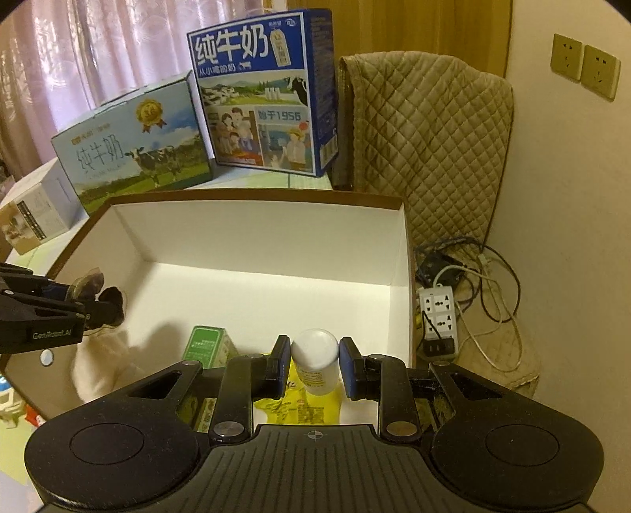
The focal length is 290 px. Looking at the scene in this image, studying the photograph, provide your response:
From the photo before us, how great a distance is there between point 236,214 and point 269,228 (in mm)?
36

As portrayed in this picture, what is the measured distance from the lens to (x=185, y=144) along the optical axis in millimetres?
434

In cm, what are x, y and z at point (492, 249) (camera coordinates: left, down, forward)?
(-48.7, -6.6, 70.3)

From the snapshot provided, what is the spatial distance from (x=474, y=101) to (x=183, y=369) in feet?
2.225

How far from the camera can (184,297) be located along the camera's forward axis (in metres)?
0.330

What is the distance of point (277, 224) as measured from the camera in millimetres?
281

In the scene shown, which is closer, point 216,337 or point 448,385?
point 448,385

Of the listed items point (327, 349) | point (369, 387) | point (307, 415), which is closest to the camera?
point (369, 387)

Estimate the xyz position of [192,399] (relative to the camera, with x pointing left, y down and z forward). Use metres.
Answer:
(0.035, 0.036, 0.074)

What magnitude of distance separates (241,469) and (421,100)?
2.005ft

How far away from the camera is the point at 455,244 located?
74.2cm

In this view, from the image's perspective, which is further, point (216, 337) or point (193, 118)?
point (193, 118)

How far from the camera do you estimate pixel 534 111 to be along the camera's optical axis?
442mm

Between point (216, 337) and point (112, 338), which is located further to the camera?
point (112, 338)

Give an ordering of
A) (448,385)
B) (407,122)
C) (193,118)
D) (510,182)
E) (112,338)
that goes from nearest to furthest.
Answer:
(448,385)
(112,338)
(193,118)
(407,122)
(510,182)

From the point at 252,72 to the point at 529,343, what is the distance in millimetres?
811

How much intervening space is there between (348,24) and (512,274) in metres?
0.700

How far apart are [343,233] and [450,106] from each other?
1.502 ft

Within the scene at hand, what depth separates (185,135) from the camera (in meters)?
0.423

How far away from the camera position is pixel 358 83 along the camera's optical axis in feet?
1.436

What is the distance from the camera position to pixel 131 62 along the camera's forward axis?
0.900 meters

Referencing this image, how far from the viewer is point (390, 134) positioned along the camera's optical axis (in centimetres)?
51.9

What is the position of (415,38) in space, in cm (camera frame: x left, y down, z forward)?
(-19.9, -46.4, 42.2)
